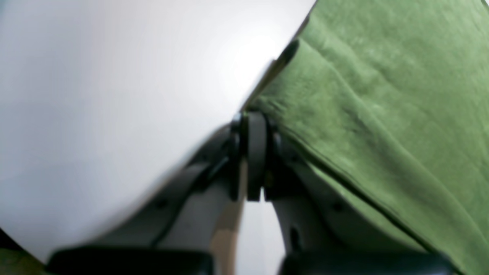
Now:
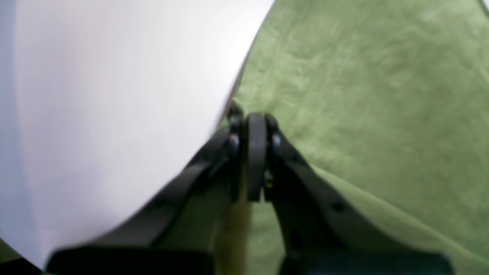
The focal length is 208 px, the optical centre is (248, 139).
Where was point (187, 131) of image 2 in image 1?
[207, 47]
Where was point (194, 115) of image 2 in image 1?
[220, 30]
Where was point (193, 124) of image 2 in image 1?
[217, 41]
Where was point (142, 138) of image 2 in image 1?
[146, 40]
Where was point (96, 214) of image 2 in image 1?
[51, 130]
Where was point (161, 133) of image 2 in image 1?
[174, 41]
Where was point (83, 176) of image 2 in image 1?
[43, 70]
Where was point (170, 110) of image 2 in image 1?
[191, 16]
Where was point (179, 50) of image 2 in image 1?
out of view
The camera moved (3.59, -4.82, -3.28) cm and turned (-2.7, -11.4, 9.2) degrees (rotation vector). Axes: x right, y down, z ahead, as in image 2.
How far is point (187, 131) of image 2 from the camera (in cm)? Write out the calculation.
In image 1: (207, 47)
Lens distortion: small
Corrected for the turn = (207, 47) rotated by (2.7, 11.4, -9.2) degrees = (234, 42)
Disparity in y = 42 - 131 = -89 px
Pixels from centre = 42 - 139 = -97 px
Depth = (focal length * move down - pixels from centre * move ahead) / disparity = (208 * (-4.82) - (-97) * (-3.28)) / (-89) = (-1002.56 - 318.16) / (-89) = -1320.72 / (-89) = 14.8 cm
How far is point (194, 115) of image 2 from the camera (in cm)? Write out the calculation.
In image 1: (220, 30)
Lens distortion: small
Corrected for the turn = (220, 30) rotated by (2.7, 11.4, -9.2) degrees = (243, 22)
Disparity in y = 22 - 115 = -93 px
Pixels from centre = 22 - 139 = -117 px
Depth = (focal length * move down - pixels from centre * move ahead) / disparity = (208 * (-4.82) - (-117) * (-3.28)) / (-93) = (-1002.56 - 383.76) / (-93) = -1386.32 / (-93) = 14.9 cm
